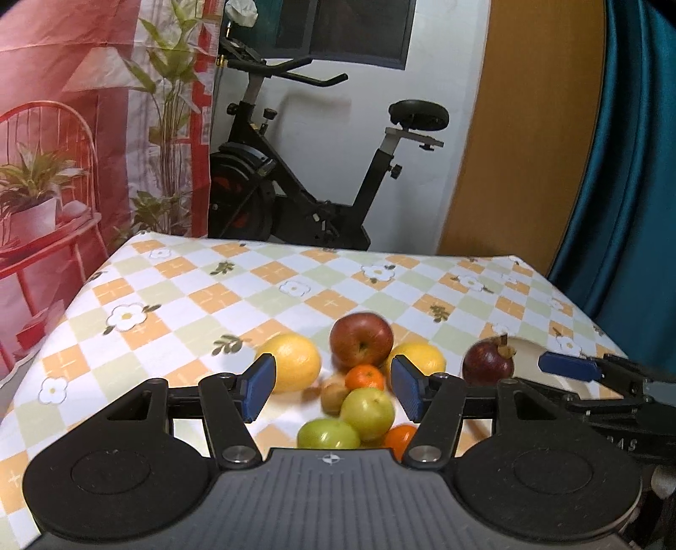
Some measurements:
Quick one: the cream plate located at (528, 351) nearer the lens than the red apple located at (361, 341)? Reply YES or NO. NO
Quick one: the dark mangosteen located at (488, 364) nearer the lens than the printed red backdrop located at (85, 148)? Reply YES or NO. YES
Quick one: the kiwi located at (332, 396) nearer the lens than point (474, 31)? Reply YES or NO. YES
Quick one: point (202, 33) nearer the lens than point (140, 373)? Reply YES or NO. NO
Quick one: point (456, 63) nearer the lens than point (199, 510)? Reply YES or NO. NO
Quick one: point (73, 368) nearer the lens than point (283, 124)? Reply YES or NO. YES
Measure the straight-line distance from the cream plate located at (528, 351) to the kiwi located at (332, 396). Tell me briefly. Just about 10.4 in.
